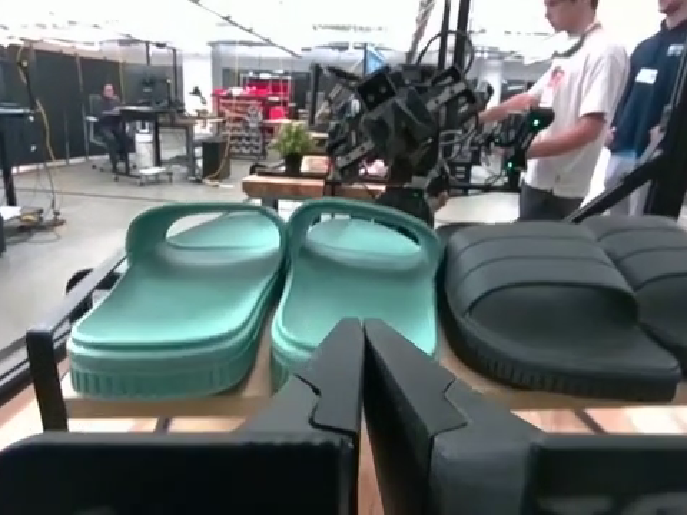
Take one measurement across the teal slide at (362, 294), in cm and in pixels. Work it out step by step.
True span ≈ 8.7 cm
Endpoints: (284, 291), (435, 298)
Span in the image = sqrt((435 - 284)^2 + (298 - 291)^2) = 151 px
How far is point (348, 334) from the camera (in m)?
0.094
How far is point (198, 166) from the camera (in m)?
5.718
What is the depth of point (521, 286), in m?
0.250
